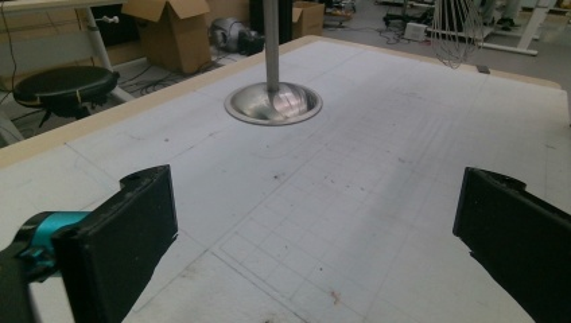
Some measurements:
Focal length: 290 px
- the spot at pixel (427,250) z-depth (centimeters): 23.9
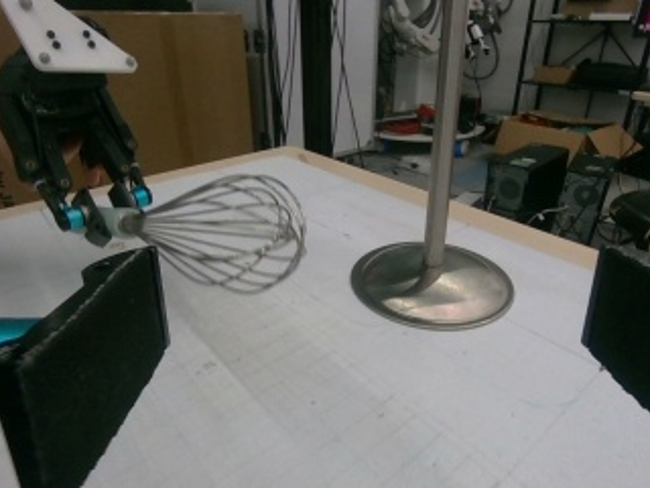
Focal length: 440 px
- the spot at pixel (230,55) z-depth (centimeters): 205.1
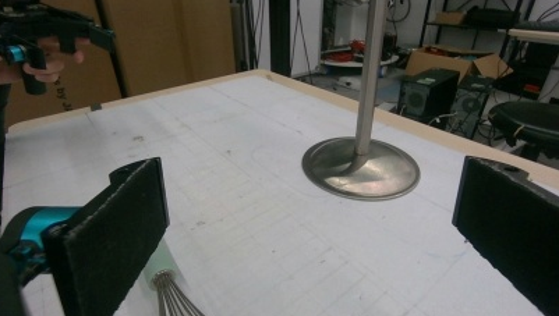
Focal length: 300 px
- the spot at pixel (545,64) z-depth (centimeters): 235.9
